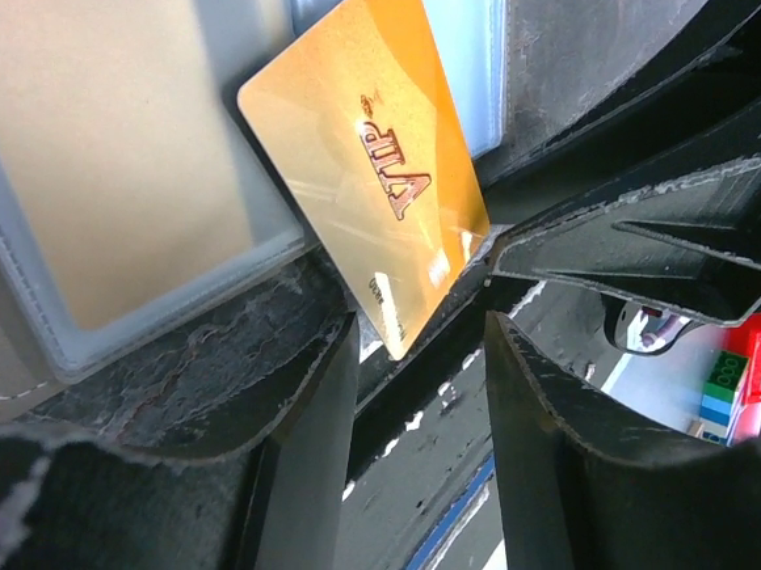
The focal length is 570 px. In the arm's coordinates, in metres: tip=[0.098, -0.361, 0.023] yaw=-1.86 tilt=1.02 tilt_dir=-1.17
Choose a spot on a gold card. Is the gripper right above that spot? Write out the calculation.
Gold card: pixel (347, 104)
Going straight down, the gripper lands at: (406, 323)
Error right in the picture ~ -0.021 m
Error up in the picture ~ 0.057 m
Picture right, in the arm's axes = (cos(yaw), sin(yaw)) = (cos(-1.86), sin(-1.86)) = (-0.285, -0.958)
Picture up, in the arm's axes = (-sin(yaw), cos(yaw)) = (0.958, -0.285)
Move = error right * picture right + error up * picture up = -0.021 * (-0.285, -0.958) + 0.057 * (0.958, -0.285) = (0.061, 0.004) m
Goal = tip + move = (0.098, -0.361) + (0.061, 0.004) = (0.159, -0.357) m
Distance to move = sqrt(0.061**2 + 0.004**2) = 0.061 m
Lined up (within 0.02 m)? 0.061 >= 0.02, so no
